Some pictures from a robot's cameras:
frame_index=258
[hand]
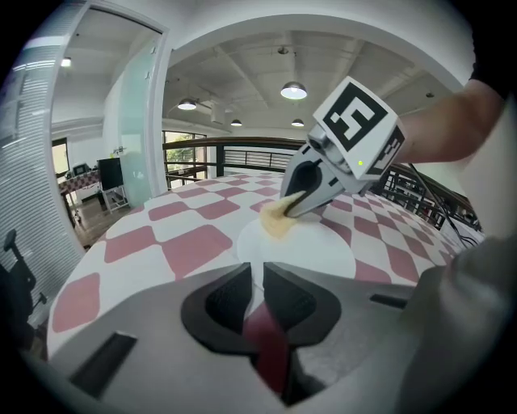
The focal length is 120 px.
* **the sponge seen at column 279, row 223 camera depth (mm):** 191
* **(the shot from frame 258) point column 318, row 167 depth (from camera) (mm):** 154
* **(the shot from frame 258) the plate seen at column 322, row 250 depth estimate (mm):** 153
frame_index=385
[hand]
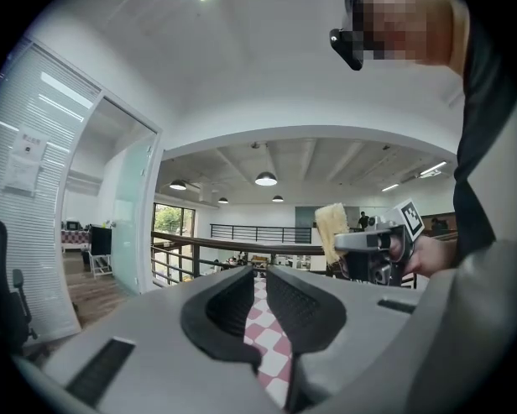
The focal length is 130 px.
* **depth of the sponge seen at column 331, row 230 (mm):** 177
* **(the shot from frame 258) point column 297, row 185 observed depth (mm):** 196
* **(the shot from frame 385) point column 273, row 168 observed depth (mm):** 4482
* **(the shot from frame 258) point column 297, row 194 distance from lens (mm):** 187
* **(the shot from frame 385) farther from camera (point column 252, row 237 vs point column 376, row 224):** point column 252, row 237
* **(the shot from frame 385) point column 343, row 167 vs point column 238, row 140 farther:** point column 343, row 167
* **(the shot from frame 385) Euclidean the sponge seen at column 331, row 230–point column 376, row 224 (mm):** 123
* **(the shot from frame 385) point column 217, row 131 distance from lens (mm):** 1274
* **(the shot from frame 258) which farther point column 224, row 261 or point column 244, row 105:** point column 244, row 105
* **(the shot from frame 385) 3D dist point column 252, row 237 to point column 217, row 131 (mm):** 5118
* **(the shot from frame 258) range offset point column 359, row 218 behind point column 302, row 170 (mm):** 66
